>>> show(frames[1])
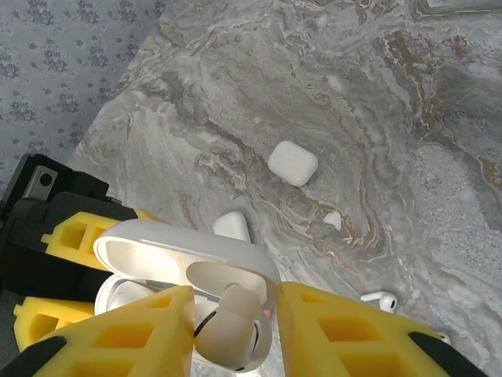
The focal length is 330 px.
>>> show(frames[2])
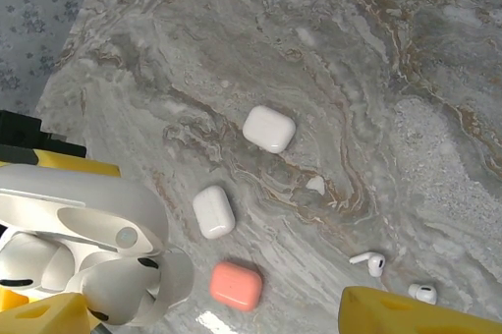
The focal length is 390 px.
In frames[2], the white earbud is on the right.
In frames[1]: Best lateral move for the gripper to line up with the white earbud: right.
